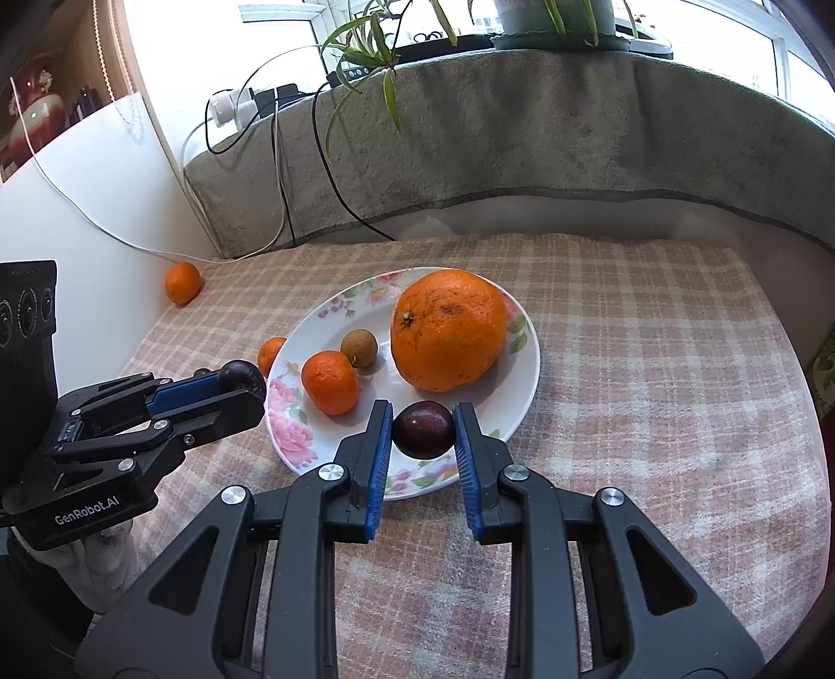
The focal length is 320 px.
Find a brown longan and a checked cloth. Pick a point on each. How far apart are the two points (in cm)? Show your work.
Brown longan: pixel (359, 348), depth ≈ 21.9 cm
Checked cloth: pixel (653, 366), depth ≈ 17.5 cm
Gap across the image ≈ 20.0 cm
Depth gap = 21.9 − 17.5 = 4.4 cm
Straight-line distance = √(gap across the image² + depth gap²) = √(20.0² + 4.4²) = 20.5 cm
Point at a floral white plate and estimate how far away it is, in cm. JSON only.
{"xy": [527, 376], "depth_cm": 16.5}
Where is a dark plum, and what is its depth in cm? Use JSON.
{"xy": [241, 377], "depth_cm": 13.2}
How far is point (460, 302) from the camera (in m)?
0.16
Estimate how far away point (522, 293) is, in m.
0.26
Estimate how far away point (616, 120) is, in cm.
19.4
